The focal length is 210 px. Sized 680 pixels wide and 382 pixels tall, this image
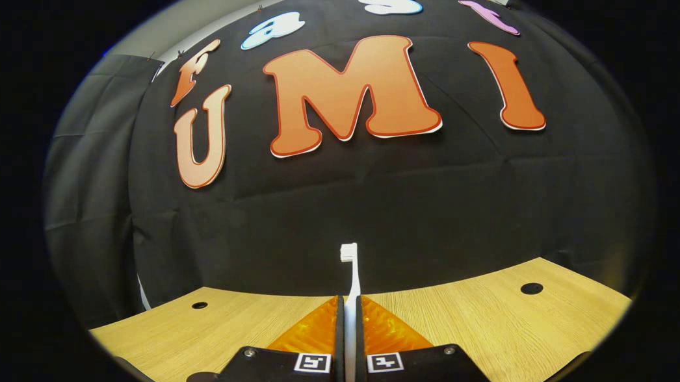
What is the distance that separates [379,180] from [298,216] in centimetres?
18.4

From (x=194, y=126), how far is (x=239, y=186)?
0.284m

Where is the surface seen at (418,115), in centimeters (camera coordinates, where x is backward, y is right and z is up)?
(-34.9, 14.5, 16.4)

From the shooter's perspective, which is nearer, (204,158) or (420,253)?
(420,253)

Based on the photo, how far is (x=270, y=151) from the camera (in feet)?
1.379

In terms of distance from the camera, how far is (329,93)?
1.246 feet

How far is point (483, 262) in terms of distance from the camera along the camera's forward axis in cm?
34.8

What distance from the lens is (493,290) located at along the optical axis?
0.941ft

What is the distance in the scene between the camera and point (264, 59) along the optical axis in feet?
1.346

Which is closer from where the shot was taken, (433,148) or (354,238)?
(433,148)

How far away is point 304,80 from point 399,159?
27.9cm

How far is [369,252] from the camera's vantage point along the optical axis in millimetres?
397

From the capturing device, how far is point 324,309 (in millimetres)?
113

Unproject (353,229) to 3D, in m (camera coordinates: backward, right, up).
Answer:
(-0.399, 0.026, -0.084)

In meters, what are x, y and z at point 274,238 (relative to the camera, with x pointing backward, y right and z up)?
(-0.438, -0.148, -0.119)

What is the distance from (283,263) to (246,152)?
30.0cm

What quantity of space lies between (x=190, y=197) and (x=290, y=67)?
47.1 centimetres

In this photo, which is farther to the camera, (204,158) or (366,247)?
(204,158)

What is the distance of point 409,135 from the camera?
1.177 ft

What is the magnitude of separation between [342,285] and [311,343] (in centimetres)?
37.7

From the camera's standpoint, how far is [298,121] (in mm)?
399
